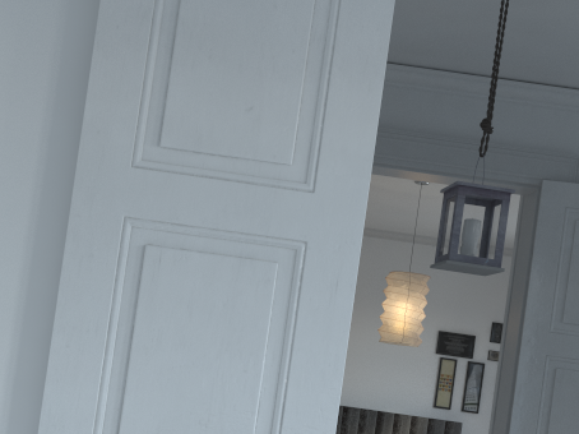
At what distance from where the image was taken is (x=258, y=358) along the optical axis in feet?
8.34

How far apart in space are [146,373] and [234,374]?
0.20 meters

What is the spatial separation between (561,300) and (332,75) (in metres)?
3.39

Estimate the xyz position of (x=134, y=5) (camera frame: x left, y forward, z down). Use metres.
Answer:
(0.36, 2.63, -0.48)

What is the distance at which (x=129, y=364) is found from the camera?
2.51m

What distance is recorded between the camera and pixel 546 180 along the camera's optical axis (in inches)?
228

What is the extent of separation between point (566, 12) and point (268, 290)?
2718 millimetres

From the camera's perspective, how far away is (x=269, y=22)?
2.65m

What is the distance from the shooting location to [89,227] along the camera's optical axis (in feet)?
8.36

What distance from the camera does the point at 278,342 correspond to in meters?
2.56

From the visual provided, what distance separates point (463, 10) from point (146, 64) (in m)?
2.60

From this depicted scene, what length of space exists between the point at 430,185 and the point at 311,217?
20.7 feet

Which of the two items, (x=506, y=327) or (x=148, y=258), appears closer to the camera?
(x=148, y=258)

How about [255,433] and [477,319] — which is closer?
[255,433]

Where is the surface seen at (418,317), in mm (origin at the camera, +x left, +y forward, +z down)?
(-953, 8461, 745)

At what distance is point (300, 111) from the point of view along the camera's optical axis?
264 centimetres

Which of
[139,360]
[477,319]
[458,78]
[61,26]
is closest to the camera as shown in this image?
[139,360]

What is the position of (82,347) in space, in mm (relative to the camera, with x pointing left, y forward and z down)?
(466, 2508, 293)

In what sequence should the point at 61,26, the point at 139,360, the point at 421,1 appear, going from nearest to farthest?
the point at 139,360 < the point at 61,26 < the point at 421,1

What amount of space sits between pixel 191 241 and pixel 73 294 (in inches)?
11.6

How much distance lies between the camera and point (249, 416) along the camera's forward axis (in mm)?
2523

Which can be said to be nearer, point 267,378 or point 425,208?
point 267,378

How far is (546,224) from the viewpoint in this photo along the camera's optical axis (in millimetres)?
5765
